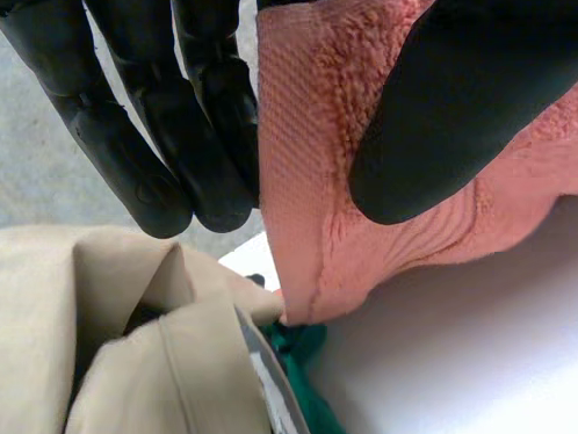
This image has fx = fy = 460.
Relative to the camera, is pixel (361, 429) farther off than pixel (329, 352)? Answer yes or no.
no
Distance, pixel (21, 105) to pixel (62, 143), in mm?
approx. 59 millimeters
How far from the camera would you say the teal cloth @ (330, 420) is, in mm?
approx. 257 millimeters
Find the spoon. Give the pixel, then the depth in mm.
I can't see the spoon here.
